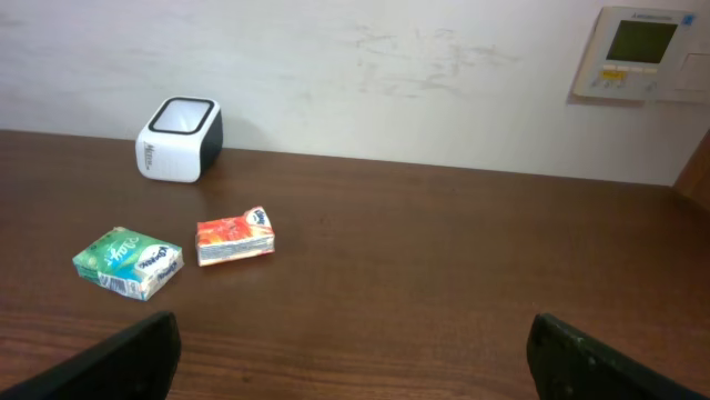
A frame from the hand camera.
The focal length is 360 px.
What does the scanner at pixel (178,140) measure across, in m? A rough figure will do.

about 0.12 m

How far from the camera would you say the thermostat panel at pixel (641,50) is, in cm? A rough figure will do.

about 53 cm

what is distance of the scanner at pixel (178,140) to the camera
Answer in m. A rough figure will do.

about 0.48 m

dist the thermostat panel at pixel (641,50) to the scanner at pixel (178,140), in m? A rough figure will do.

about 0.68 m

